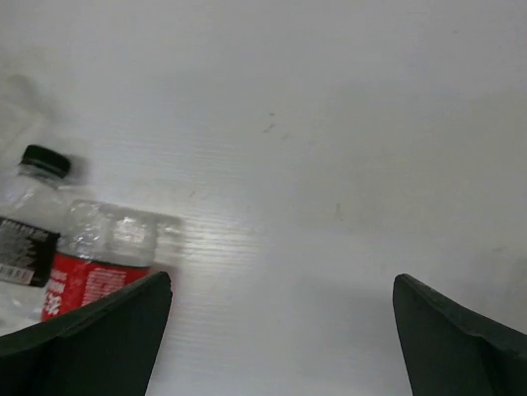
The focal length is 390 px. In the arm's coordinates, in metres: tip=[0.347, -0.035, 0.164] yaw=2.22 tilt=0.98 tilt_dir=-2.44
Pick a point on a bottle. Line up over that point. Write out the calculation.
Bottle: at (6, 289)
Going straight down, the gripper lands at: (305, 277)
Offset right in the picture ≈ -0.211 m
Offset up in the picture ≈ -0.009 m
Picture right, in the arm's axes = (cos(yaw), sin(yaw)) = (cos(2.22), sin(2.22)) = (-0.605, 0.797)
Picture up, in the arm's axes = (-sin(yaw), cos(yaw)) = (-0.797, -0.605)
Move = offset right * picture right + offset up * picture up = -0.211 * (-0.605, 0.797) + (-0.009) * (-0.797, -0.605) = (0.135, -0.163) m
New position = tip + move = (0.347, -0.035) + (0.135, -0.163) = (0.482, -0.198) m
Distance to move = sqrt(0.135^2 + (-0.163)^2) = 0.212 m
Lined up to begin with (within 0.02 m)? 0.212 >= 0.02, so no
